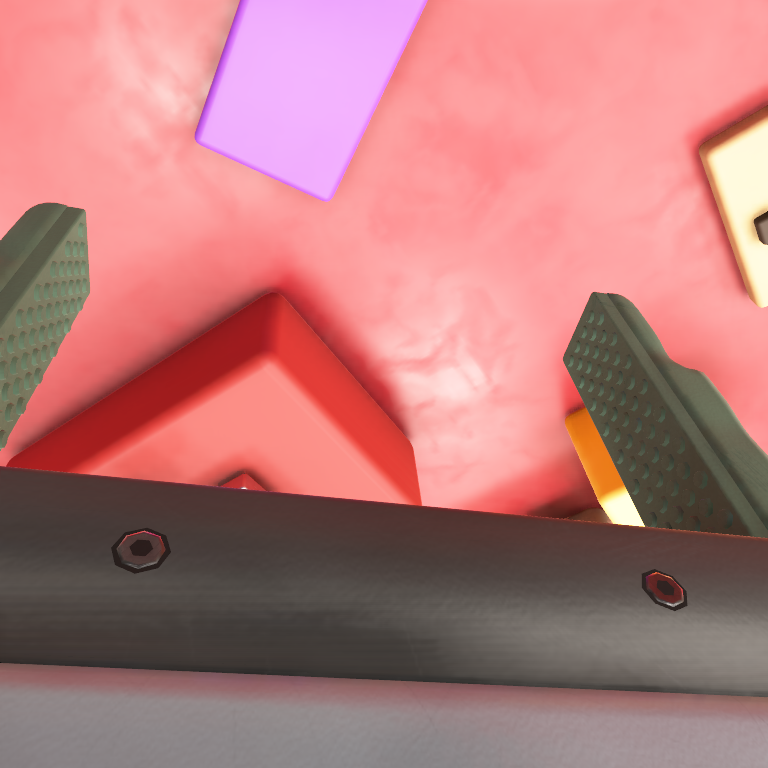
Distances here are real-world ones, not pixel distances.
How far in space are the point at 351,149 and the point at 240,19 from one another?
7.1 cm

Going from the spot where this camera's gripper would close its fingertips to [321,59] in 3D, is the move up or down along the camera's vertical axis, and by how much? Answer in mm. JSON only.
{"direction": "up", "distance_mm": 119}

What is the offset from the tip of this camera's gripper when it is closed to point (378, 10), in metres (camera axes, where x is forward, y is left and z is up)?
(0.128, -0.006, 0.135)

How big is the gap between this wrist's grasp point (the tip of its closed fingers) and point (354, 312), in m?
0.234

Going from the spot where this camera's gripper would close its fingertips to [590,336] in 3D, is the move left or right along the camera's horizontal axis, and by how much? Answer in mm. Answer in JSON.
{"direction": "right", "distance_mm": 55}

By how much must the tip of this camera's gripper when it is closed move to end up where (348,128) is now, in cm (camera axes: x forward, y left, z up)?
(15.6, 0.8, 9.7)

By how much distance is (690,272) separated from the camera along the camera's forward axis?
1.259 feet

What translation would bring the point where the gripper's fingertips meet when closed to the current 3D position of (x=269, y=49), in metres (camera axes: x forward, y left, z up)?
(0.134, 0.041, 0.122)

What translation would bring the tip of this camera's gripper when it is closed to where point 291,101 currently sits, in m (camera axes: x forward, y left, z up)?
(0.147, 0.033, 0.105)

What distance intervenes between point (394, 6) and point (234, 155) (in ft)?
0.314

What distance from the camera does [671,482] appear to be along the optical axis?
116 mm

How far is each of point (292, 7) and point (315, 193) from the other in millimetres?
80

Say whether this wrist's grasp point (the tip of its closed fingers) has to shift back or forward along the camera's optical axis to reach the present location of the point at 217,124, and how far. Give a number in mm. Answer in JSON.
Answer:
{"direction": "forward", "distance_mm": 151}

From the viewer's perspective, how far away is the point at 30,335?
0.112 meters

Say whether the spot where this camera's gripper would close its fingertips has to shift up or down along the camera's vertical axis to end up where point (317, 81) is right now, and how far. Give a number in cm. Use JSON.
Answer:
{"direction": "up", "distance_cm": 11.2}

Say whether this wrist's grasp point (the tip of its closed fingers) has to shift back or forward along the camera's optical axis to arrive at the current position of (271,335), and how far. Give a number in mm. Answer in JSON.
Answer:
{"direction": "forward", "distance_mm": 181}

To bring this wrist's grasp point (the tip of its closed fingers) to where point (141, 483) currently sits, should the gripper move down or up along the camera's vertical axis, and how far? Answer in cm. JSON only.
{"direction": "down", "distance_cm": 3.1}

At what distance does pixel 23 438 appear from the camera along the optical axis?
42.2 cm

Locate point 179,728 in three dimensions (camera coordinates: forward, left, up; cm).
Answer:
(4.6, 1.4, -2.4)

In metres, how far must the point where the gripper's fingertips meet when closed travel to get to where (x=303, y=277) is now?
0.223
